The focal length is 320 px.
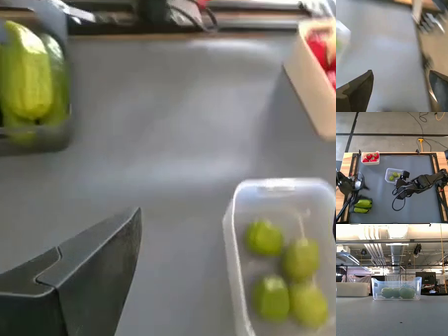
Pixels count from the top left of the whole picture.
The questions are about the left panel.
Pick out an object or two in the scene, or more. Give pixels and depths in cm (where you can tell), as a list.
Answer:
- clear tub (281, 186)
- dark tray (0, 139): 41.8 cm

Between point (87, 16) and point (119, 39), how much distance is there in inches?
2.30

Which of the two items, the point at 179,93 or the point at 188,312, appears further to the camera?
the point at 179,93

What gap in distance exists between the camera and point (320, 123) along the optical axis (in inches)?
20.59

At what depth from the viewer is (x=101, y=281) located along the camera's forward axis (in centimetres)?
8.0

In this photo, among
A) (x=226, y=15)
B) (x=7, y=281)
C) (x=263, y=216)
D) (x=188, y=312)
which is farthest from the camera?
(x=226, y=15)

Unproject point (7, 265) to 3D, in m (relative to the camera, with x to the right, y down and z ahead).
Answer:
(-0.180, 0.111, 0.395)

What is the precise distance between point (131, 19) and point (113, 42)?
0.051m

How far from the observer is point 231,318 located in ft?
1.286

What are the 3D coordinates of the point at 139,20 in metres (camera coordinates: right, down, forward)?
(-0.046, -0.252, 0.564)

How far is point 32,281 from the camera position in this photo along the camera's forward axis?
2.57 inches

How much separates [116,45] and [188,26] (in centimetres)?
13.2

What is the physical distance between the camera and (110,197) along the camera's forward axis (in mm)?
444

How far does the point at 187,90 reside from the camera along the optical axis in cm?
53.9

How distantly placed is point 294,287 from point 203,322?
0.119 meters

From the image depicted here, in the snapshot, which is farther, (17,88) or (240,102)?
(240,102)

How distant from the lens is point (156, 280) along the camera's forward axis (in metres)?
0.403

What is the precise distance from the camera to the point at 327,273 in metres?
0.393
